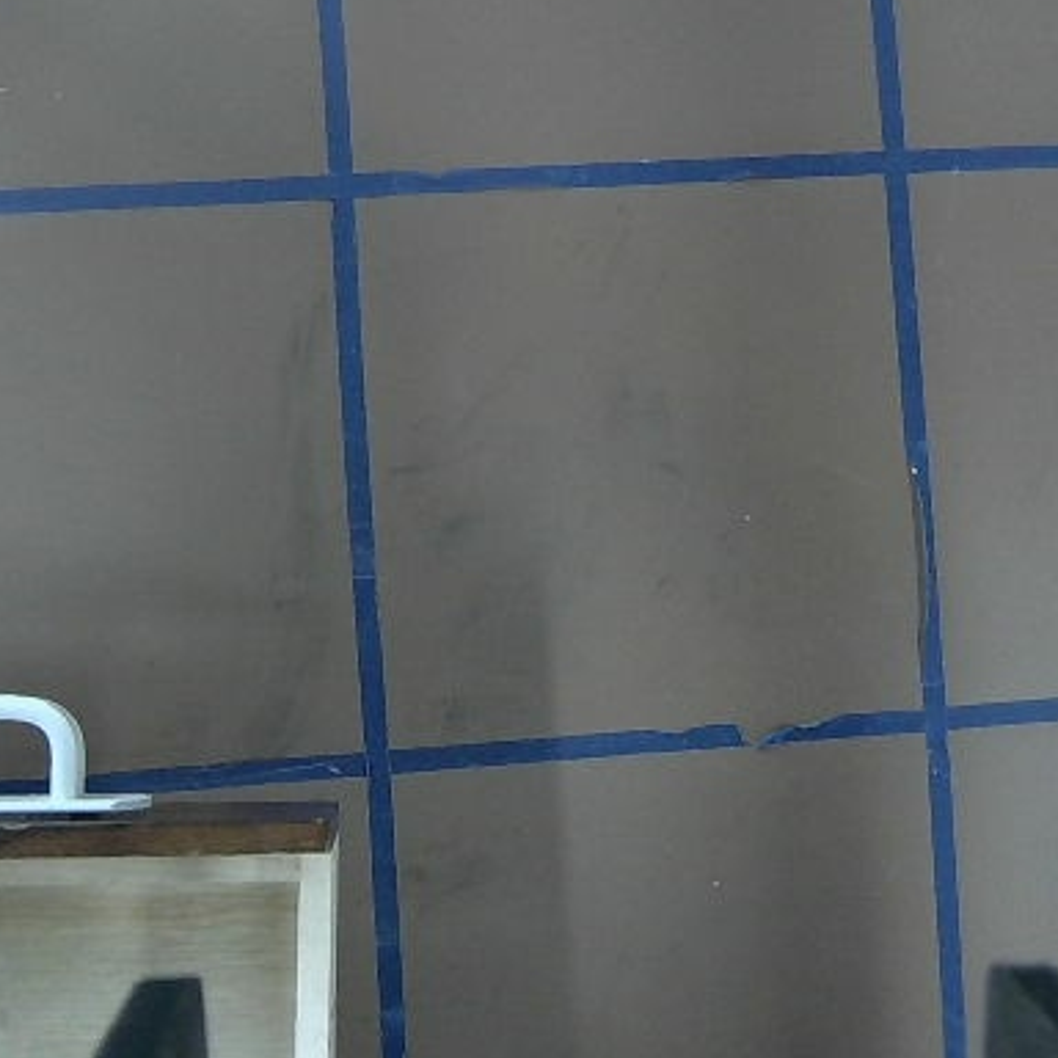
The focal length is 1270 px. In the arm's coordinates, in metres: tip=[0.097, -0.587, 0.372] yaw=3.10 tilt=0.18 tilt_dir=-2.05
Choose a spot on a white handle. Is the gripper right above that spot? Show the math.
White handle: at (28, 709)
Spot straight below the gripper: (458, 731)
Error right in the image ~ -0.131 m
Error up in the image ~ 0.023 m
Image right, in the arm's axes = (cos(yaw), sin(yaw)) = (cos(3.10), sin(3.10)) = (-0.999, 0.042)
Image up, in the arm's axes = (-sin(yaw), cos(yaw)) = (-0.042, -0.999)
Move = error right * image right + error up * image up = -0.131 * (-0.999, 0.042) + 0.023 * (-0.042, -0.999) = (0.130, -0.028) m
Goal = tip + move = (0.097, -0.587) + (0.130, -0.028) = (0.227, -0.615) m
Distance to move = sqrt(0.130**2 + (-0.028)**2) = 0.133 m
Lined up (within 0.02 m)? 0.133 >= 0.02, so no
